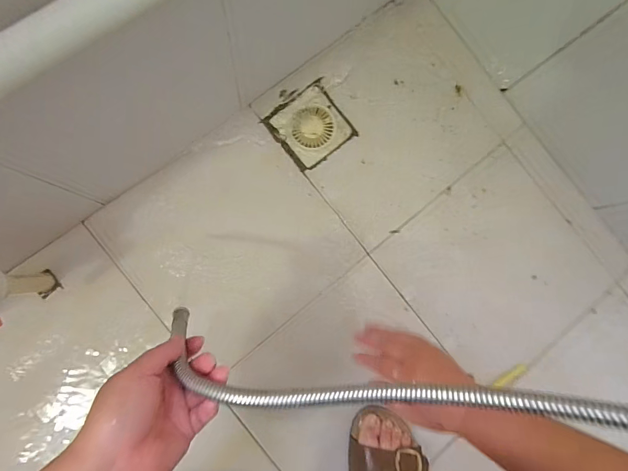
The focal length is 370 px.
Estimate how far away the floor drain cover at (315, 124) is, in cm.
58.7
